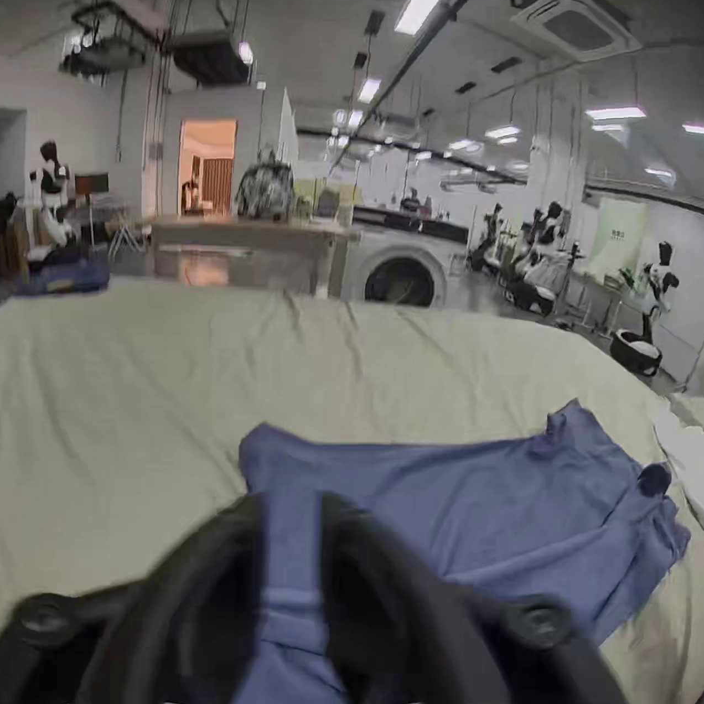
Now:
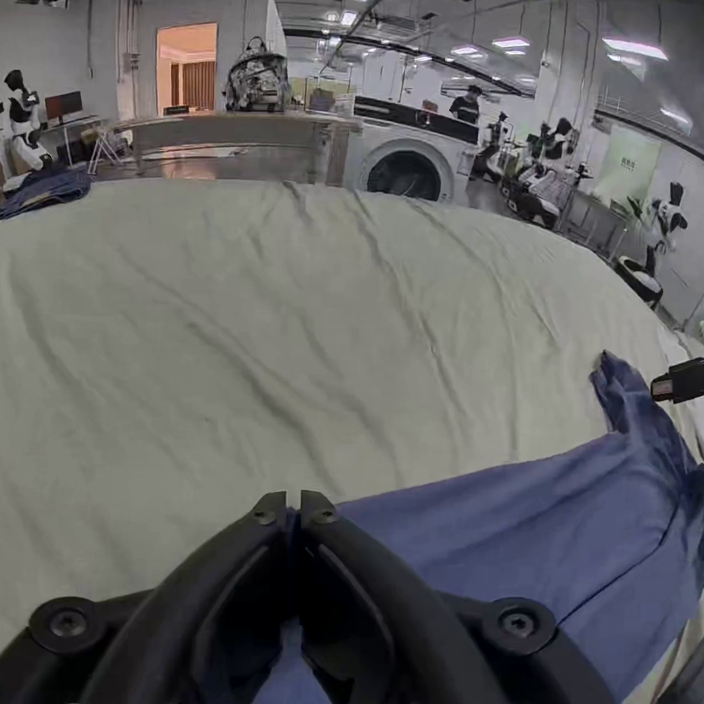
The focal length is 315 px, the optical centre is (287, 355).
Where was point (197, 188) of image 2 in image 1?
[205, 295]
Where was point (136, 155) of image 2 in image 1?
[154, 246]
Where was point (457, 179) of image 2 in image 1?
[450, 281]
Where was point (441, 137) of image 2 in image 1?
[434, 241]
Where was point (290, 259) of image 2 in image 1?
[279, 374]
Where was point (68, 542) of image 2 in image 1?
[64, 592]
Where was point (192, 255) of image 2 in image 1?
[193, 365]
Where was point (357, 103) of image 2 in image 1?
[356, 212]
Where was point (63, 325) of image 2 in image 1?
[77, 413]
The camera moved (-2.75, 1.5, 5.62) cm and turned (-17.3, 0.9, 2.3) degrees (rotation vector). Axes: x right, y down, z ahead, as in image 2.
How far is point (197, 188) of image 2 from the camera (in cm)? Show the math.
Same point in image 1: (205, 295)
Lens distortion: too large to triangulate
Estimated depth ≈ 66.6 cm
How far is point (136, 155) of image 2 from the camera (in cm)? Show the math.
Same point in image 1: (154, 246)
Lens distortion: too large to triangulate
Estimated depth ≈ 109.1 cm
